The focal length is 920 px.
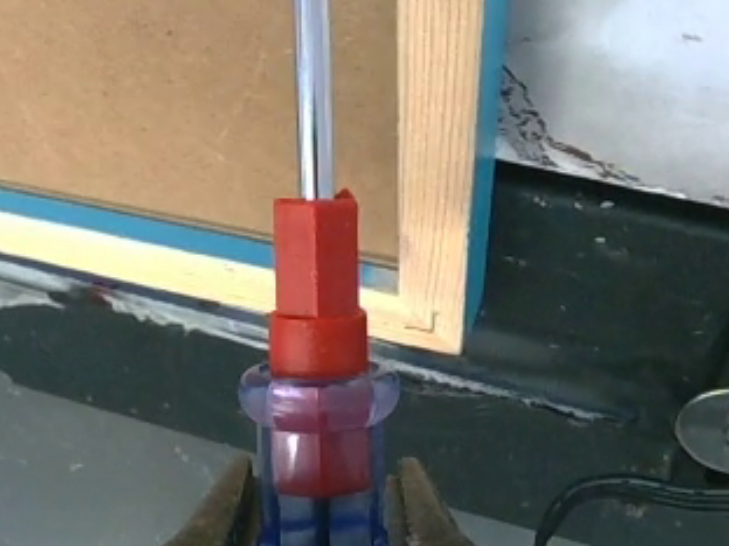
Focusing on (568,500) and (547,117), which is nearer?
(547,117)

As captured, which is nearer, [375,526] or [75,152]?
[375,526]

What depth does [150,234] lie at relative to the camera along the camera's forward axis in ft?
0.709

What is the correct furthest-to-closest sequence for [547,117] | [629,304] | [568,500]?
1. [568,500]
2. [629,304]
3. [547,117]

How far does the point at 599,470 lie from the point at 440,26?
0.449 feet

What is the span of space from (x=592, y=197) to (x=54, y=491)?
0.862 ft

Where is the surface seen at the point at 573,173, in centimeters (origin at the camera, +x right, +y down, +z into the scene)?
(4.2, -2.0, 18.4)

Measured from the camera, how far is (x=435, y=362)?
9.23 inches

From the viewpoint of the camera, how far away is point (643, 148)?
0.577ft

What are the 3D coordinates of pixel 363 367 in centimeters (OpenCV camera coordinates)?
(0.0, 1.2, 11.8)

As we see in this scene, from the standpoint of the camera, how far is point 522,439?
24.2 cm

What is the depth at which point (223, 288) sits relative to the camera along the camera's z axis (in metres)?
0.213

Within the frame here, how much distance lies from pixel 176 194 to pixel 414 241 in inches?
2.39

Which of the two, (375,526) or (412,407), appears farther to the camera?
(412,407)

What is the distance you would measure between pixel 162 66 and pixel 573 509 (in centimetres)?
16.1

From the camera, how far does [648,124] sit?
17.2 centimetres

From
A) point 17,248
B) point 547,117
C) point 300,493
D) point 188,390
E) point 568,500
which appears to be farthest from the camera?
point 188,390

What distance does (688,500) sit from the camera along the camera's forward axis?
23.4 cm

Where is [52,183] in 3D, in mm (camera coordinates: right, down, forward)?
(-75, -21, 224)

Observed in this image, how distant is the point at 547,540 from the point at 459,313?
11.1 centimetres

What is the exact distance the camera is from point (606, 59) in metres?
0.167

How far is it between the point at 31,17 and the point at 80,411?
157 mm

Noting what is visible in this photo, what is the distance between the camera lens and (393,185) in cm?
19.0
